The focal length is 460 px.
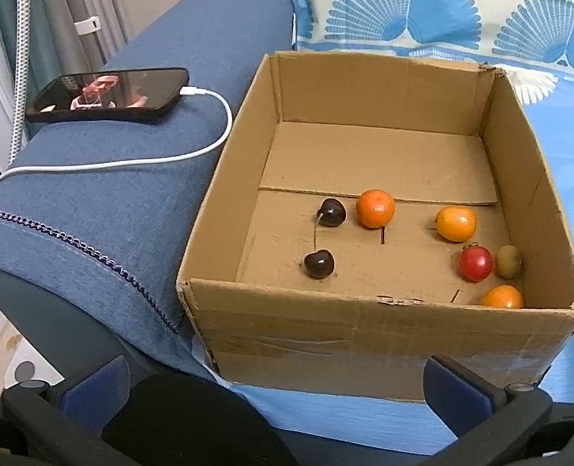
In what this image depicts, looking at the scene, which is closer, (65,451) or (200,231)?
(65,451)

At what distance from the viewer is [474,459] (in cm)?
6.5

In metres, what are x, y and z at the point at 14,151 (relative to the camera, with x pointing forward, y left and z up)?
(0.718, 0.502, 0.155)

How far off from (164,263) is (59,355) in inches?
5.61

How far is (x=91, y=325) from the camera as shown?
0.937ft

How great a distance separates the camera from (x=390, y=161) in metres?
0.506

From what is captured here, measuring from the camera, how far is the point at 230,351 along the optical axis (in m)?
0.331

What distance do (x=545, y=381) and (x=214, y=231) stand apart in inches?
12.29

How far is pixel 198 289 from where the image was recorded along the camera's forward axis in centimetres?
28.5

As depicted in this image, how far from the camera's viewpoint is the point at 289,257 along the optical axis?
42.4 centimetres

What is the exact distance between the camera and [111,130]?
14.34 inches

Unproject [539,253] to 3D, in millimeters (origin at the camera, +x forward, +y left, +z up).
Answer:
(335, -210, -16)

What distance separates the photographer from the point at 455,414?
0.110 meters

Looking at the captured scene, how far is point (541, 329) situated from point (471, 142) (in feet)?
1.046

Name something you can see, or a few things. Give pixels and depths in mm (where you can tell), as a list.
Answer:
- white charging cable (122,163)
- open cardboard box (377,329): 283 mm
- phone (108,93): 385 mm
- small green-brown fruit (509,260): 370 mm
- red fruit (476,262): 373 mm

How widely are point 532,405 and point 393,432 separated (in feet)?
0.913

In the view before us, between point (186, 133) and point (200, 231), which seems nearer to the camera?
point (200, 231)

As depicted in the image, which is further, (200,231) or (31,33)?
(31,33)
